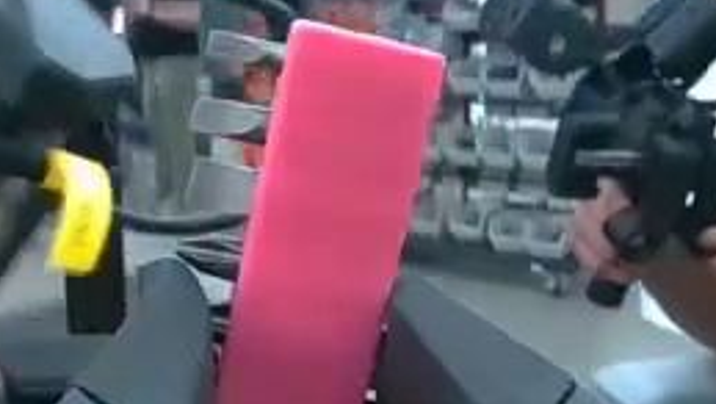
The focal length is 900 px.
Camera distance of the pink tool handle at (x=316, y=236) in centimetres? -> 9.8 cm
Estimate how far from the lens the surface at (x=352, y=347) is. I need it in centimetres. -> 10.2 cm
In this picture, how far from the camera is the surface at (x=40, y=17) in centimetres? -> 26.4 cm
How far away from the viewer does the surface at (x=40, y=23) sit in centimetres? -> 26.0 cm
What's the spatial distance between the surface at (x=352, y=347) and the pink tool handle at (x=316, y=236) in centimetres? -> 1.3 cm
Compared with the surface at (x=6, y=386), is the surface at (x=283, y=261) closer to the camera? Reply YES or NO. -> YES
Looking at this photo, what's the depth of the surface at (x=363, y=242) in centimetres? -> 9.9 cm
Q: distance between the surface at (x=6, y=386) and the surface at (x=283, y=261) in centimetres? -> 15.3 cm
